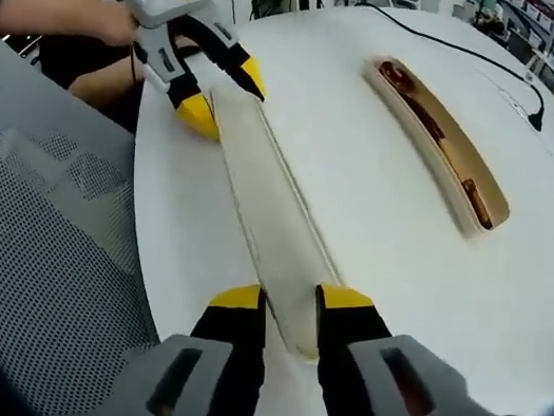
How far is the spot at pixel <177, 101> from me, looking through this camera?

16.2 centimeters

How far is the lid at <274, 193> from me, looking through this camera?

16.9 centimeters

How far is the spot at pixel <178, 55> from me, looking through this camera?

15.2 centimeters

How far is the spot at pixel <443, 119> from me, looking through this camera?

16.6 centimeters

